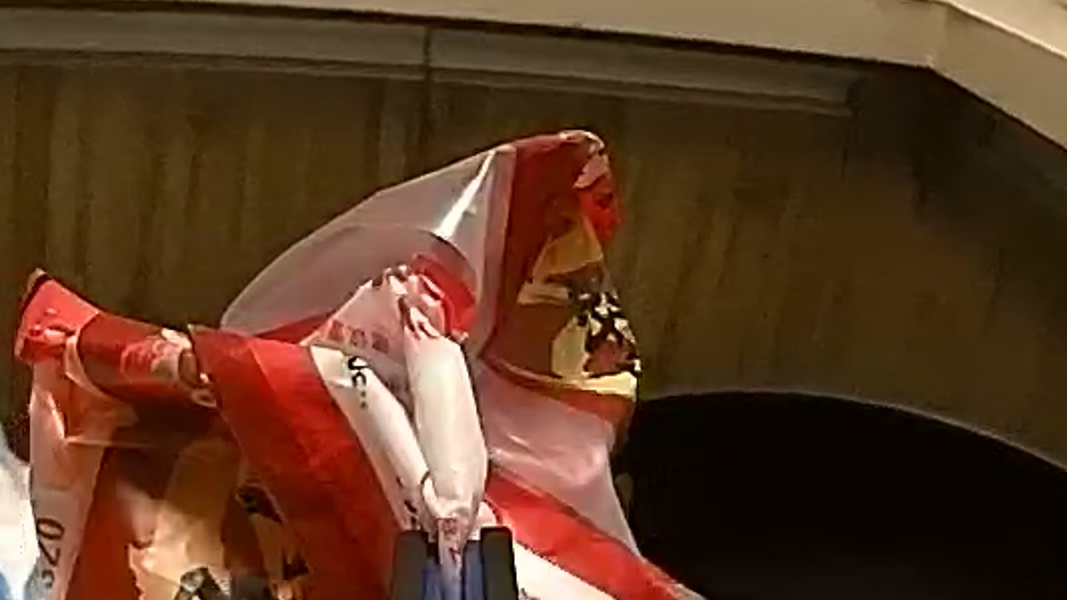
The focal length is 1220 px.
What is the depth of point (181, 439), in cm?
14.2
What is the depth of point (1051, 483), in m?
0.352
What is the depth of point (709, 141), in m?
0.809
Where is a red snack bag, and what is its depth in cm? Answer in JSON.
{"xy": [229, 481], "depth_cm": 13.9}
